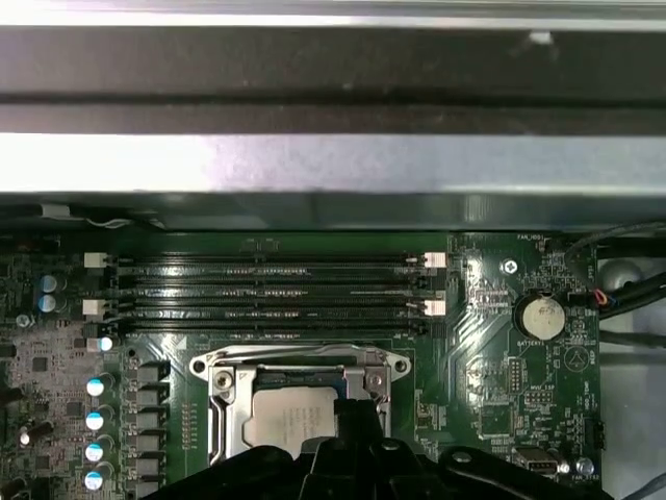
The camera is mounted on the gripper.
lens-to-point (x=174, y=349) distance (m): 0.192
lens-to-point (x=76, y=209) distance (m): 0.152
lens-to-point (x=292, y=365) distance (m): 0.189
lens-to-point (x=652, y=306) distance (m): 0.214
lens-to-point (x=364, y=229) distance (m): 0.191
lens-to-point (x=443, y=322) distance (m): 0.195
